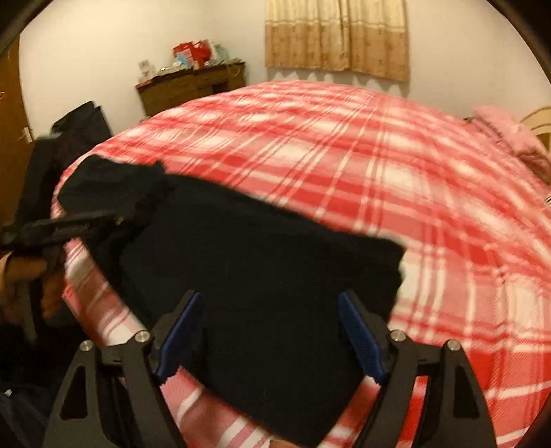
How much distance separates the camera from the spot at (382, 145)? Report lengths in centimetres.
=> 33.5 centimetres
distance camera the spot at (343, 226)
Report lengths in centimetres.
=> 19.1 centimetres
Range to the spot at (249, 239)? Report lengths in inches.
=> 6.6 inches
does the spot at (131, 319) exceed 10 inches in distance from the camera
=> no
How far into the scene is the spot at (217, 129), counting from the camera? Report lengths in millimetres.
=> 433 millimetres
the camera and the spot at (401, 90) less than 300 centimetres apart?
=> yes
